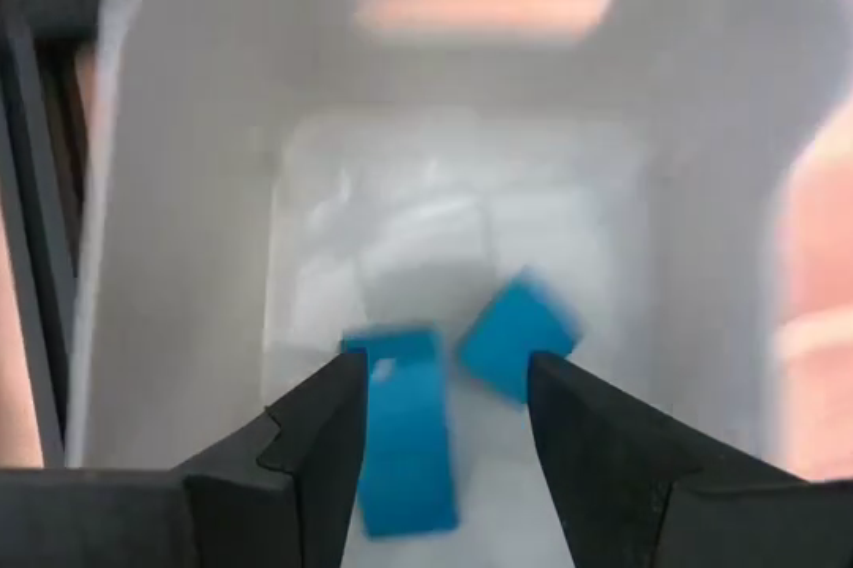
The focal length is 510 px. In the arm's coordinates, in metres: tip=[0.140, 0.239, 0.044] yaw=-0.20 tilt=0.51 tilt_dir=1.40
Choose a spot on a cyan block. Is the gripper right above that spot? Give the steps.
Cyan block: at (406, 478)
Where the gripper would land: (439, 376)
Error right in the picture ≈ -0.009 m
Error up in the picture ≈ -0.028 m
Picture right, in the arm's axes = (cos(yaw), sin(yaw)) = (cos(-0.20), sin(-0.20)) = (0.980, -0.199)
Picture up, in the arm's axes = (-sin(yaw), cos(yaw)) = (0.199, 0.980)
Move = error right · picture right + error up · picture up = -0.009 · (0.980, -0.199) + (-0.028) · (0.199, 0.980) = (-0.014, -0.026) m
Goal = tip + move = (0.140, 0.239) + (-0.014, -0.026) = (0.126, 0.213) m
Distance to move = √((-0.014)² + (-0.026)²) = 0.030 m
Lined up (within 0.02 m)? 0.030 ≥ 0.02, so no
